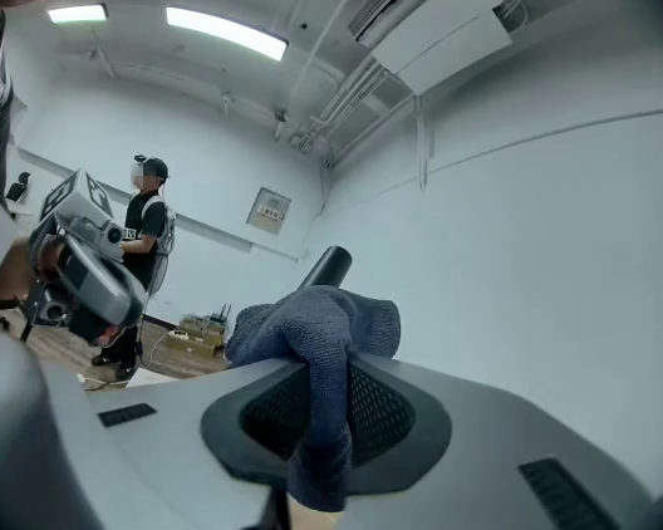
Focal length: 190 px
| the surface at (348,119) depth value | 2.1 metres |
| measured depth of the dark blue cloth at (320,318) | 0.1 metres |
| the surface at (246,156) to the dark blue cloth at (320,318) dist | 3.0 metres |
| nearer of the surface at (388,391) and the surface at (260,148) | the surface at (388,391) |
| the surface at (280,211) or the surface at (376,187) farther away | the surface at (280,211) |
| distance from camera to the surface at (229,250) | 2.3 metres |
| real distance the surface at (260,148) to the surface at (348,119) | 1.3 metres |
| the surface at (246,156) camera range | 2.3 metres |
